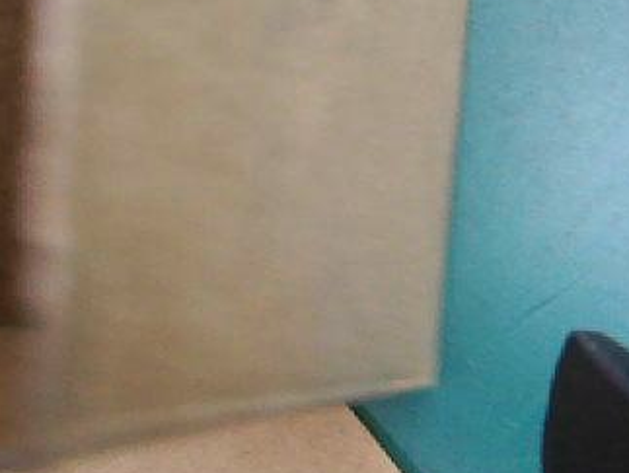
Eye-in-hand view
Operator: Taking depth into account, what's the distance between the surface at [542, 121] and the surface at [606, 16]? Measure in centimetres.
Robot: 3
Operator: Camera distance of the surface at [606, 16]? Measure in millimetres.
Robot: 231
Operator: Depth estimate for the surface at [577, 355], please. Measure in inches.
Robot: 5
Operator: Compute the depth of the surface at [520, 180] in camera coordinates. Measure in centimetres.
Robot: 23
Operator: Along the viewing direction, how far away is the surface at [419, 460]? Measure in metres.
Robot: 0.23
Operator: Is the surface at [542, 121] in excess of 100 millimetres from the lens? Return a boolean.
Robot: True
